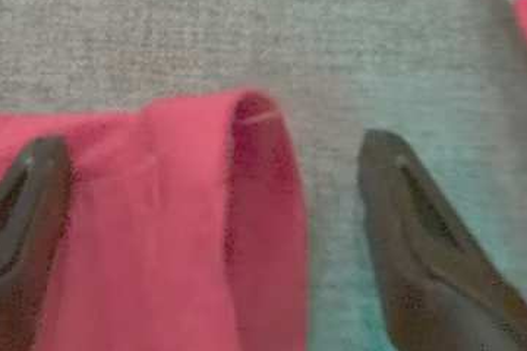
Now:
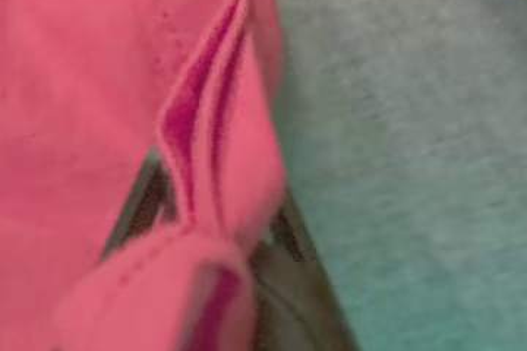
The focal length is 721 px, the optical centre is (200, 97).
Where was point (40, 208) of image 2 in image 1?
out of view
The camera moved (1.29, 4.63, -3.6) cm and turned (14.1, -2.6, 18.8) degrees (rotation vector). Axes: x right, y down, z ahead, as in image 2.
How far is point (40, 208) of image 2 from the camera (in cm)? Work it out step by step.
Same point in image 1: out of view, so can't triangulate
Estimated depth ≈ 10.8 cm
